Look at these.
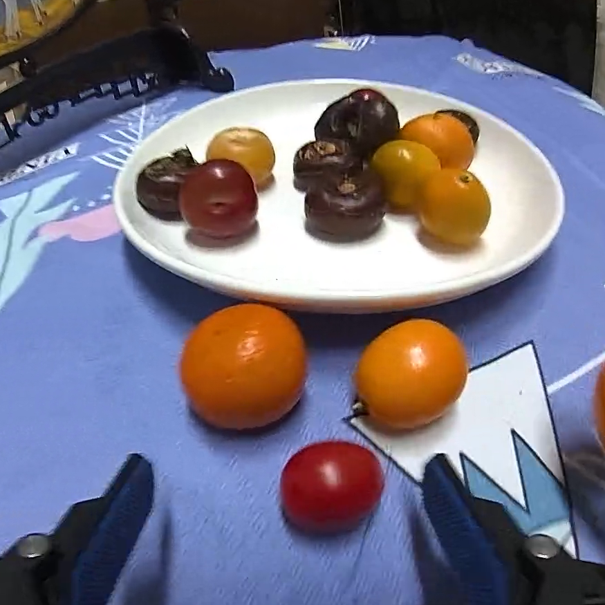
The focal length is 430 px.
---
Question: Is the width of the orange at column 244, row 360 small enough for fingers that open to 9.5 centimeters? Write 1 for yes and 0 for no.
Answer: 1

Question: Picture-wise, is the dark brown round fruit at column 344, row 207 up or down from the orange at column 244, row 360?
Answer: up

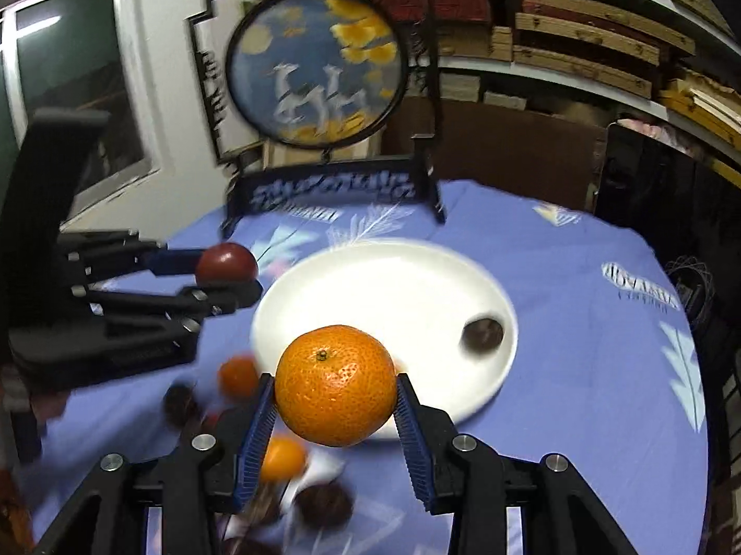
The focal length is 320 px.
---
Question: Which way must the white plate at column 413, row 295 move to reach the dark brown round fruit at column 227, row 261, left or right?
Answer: left

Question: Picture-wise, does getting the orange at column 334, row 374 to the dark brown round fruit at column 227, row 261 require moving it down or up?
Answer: up

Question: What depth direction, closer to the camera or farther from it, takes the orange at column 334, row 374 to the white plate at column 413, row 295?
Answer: farther

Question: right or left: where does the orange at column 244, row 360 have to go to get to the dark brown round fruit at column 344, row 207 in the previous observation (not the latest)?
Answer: right

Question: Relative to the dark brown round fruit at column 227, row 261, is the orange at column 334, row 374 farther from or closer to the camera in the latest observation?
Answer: closer

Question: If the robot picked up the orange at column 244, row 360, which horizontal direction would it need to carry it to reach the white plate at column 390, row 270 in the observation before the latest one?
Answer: right

